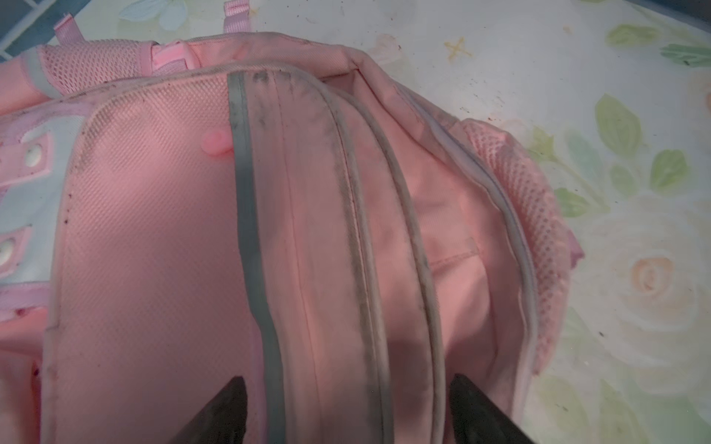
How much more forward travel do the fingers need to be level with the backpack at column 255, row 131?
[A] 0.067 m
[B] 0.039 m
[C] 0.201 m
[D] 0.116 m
A

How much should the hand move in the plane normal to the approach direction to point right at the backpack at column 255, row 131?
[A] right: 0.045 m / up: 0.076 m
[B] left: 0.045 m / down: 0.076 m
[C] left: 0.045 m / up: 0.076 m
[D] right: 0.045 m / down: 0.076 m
C

